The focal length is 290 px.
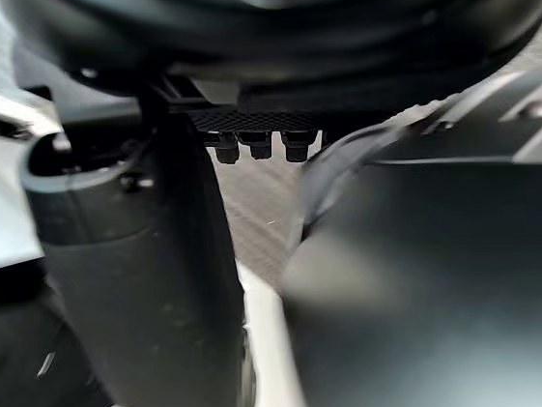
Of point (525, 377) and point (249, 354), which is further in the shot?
point (249, 354)

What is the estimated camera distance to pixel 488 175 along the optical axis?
0.198 feet

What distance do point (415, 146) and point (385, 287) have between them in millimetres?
42

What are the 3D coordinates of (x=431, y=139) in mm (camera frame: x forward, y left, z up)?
(80, -43, 17)

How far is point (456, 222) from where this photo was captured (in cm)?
6.0

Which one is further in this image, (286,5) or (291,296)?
(291,296)

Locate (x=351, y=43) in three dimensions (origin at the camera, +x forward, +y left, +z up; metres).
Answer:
(0.044, -0.012, 0.024)

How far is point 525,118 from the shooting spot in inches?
2.63

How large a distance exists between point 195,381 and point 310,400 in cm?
2.6

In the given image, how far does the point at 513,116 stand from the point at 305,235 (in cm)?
6.2

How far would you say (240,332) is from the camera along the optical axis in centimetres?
6.9

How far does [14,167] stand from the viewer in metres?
0.371

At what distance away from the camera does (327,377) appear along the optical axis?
0.065m

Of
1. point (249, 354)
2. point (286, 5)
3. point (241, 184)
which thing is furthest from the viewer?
point (241, 184)

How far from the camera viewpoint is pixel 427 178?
7.1 centimetres

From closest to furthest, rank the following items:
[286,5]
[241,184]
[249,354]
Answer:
[286,5]
[249,354]
[241,184]

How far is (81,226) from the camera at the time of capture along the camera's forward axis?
47mm

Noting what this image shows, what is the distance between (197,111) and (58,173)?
0.095ft

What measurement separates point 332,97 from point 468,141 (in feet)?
0.127

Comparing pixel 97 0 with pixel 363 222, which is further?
pixel 363 222

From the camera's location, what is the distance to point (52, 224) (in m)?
0.048

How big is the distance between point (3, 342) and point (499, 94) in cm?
26.2

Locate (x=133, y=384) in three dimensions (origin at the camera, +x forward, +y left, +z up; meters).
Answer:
(0.062, 0.030, -0.039)
